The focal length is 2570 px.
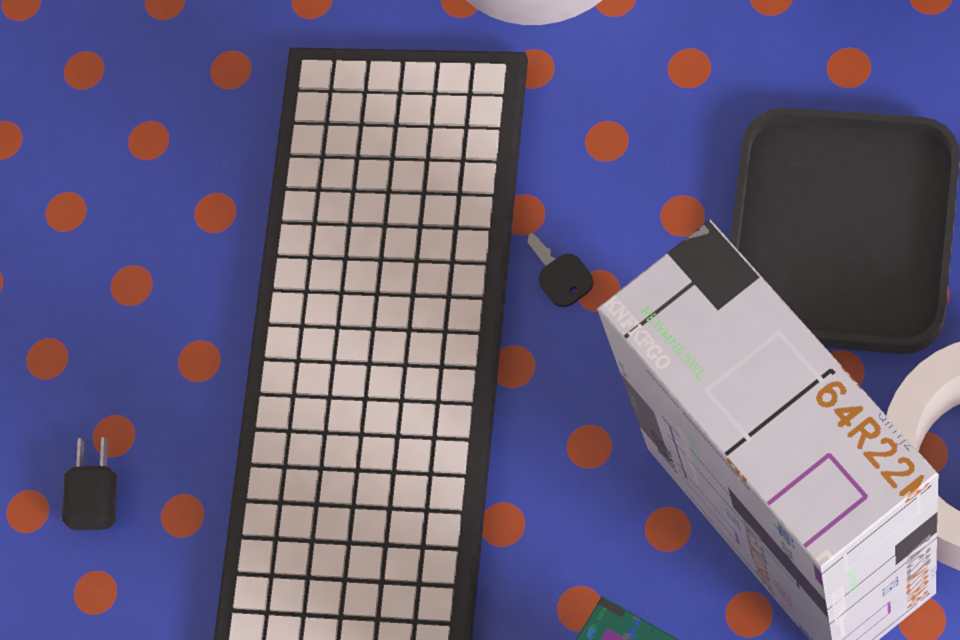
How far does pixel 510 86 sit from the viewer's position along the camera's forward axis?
136.7 cm

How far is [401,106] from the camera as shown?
137.0 centimetres

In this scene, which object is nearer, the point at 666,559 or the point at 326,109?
the point at 666,559

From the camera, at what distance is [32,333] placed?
4.529 feet

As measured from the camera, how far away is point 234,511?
1315mm

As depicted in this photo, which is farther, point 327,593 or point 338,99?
point 338,99

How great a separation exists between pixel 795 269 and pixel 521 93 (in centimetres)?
17.5

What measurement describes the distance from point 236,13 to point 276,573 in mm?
324

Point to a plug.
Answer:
(90,493)

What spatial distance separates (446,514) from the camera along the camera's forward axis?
1293 mm

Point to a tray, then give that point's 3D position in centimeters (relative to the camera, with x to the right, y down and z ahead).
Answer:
(851, 222), at (19.1, -5.0, 132.3)

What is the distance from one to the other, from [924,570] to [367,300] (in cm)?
32.7

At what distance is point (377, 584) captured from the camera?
1287 millimetres

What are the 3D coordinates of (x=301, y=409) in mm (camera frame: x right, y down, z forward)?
(-92, 46, 1324)

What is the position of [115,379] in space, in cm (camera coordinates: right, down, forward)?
(-19.3, 3.2, 136.4)

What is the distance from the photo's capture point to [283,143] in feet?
4.52

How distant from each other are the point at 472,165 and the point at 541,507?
186 mm

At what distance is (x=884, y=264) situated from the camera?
1313 mm
